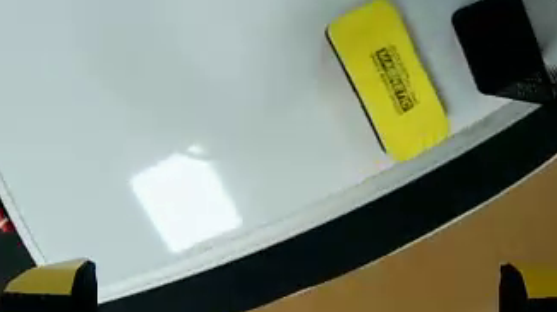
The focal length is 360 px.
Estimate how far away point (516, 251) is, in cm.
113.7
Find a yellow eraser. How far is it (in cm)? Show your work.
Location: (371, 41)
Endpoints: (355, 10), (425, 149)
Size in pixels = √((425 − 355)² + (149 − 10)²) = 156 px
Real size ≈ 10.8 cm
Distance from the camera = focal length × real size ÷ size in pixels = 360 × 10.8 ÷ 156 = 24.9 cm
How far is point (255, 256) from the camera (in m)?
0.28
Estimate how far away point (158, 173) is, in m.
0.27
